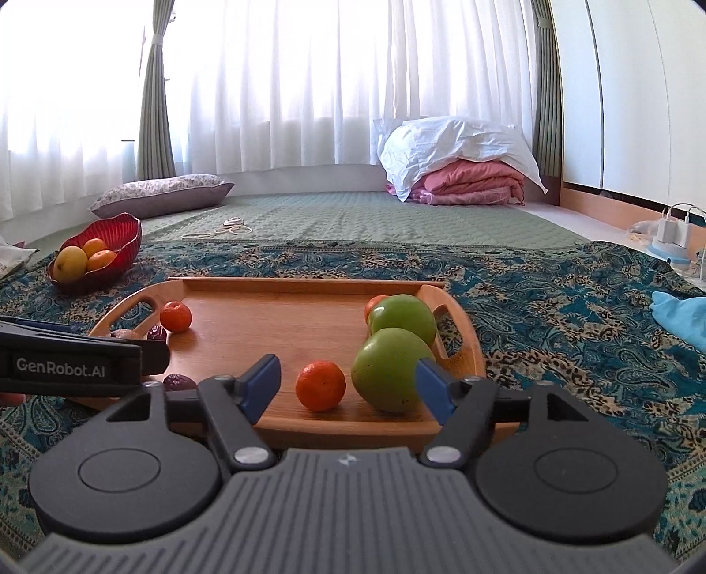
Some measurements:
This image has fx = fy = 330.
The wooden tray at (302, 321) is the destination. Which way should the red bowl at (121, 232) be pushed: left or right?
Answer: Right.
If the robot picked up the wooden tray at (302, 321), which way would it have to carry it in the image to reach the red bowl at (121, 232), down or up?
Answer: Up.
Does the wooden tray at (302, 321) have to move farther from or closer to the camera to get to the orange fruit at (320, 387)?
Answer: Closer.
Given a maximum jaw aperture of 84mm, is the orange fruit at (320, 387) narrow enough to be grasped between the jaws?
Answer: Yes.
